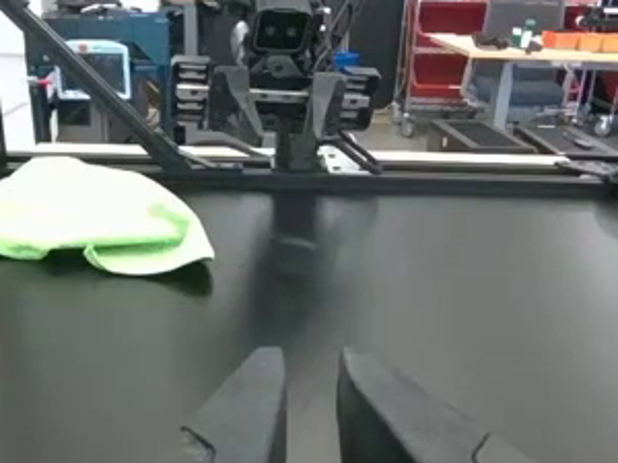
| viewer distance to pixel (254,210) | 69.2 centimetres |
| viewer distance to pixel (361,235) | 64.2 centimetres |
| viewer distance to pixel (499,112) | 322.0 centimetres |
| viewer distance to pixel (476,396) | 41.2 centimetres |
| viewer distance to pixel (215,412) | 7.7 centimetres |
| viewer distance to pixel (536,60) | 298.6 centimetres |
